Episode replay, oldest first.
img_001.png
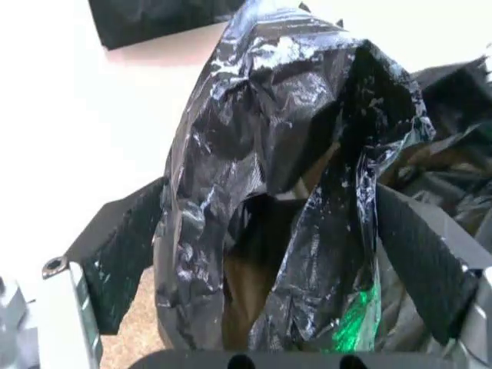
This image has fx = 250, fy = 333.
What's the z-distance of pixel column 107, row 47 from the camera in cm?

approx. 46.9 cm

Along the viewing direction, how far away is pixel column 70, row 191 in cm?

approx. 51.6 cm

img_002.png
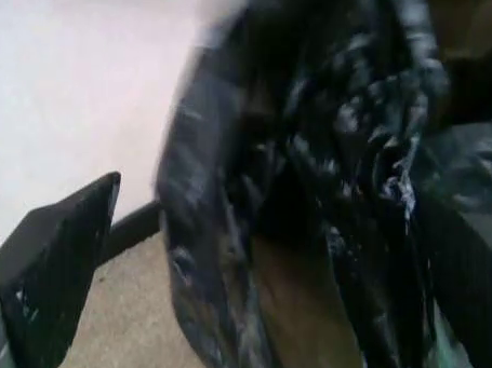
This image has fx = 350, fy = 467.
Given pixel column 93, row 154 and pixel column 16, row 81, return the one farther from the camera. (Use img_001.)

pixel column 93, row 154

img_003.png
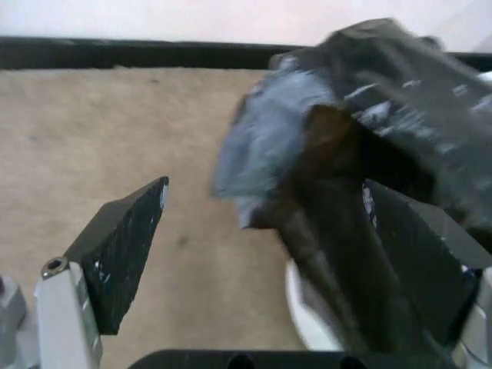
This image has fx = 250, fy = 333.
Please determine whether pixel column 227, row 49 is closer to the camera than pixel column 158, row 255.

no

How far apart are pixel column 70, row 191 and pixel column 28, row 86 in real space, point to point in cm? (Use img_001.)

approx. 16.2 cm

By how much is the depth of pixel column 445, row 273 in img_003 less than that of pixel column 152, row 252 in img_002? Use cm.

55.8 cm

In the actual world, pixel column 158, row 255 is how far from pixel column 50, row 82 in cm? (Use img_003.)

approx. 34.2 cm

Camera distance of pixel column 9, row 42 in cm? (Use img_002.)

approx. 44.9 cm

